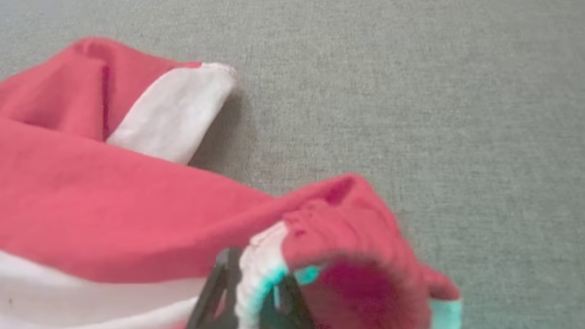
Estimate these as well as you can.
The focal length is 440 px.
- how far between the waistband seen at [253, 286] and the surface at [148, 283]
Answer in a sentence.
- The surface at [148, 283] lies at a distance from the waistband seen at [253, 286] of about 4.6cm.
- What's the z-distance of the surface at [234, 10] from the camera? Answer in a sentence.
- From where the picture was taken, the surface at [234, 10] is about 26.3cm away.
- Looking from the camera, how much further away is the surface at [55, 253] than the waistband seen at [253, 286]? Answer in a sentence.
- The range offset of the surface at [55, 253] beyond the waistband seen at [253, 286] is 3.4cm.
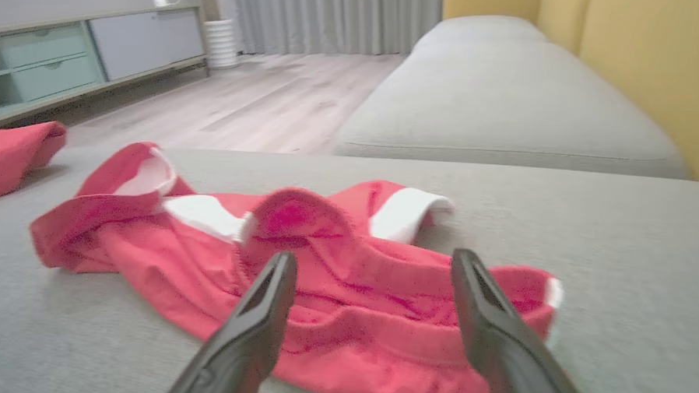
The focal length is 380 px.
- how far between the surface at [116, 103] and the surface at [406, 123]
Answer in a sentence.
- The surface at [406, 123] lies at a distance from the surface at [116, 103] of about 248.5cm.
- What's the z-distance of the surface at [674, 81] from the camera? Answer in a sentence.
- From where the picture was taken, the surface at [674, 81] is about 65.1cm away.
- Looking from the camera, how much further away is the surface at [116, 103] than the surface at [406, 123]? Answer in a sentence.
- The range offset of the surface at [116, 103] beyond the surface at [406, 123] is 187.8cm.
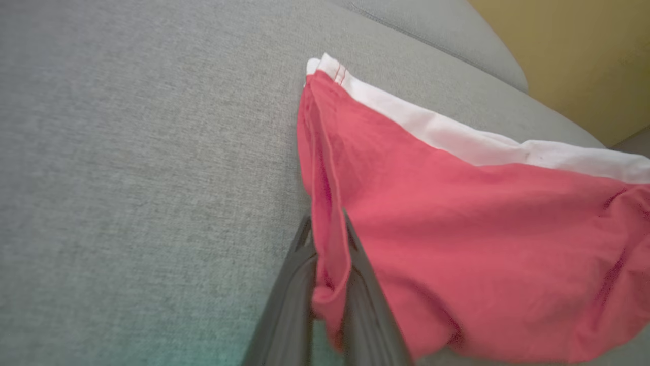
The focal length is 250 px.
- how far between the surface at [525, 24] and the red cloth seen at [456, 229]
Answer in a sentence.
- The red cloth seen at [456, 229] lies at a distance from the surface at [525, 24] of about 94.6cm.
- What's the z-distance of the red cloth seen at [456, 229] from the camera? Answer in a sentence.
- From where the picture was taken, the red cloth seen at [456, 229] is about 13.4cm away.
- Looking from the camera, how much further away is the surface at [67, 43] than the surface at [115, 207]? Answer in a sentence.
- The range offset of the surface at [67, 43] beyond the surface at [115, 207] is 2.5cm.
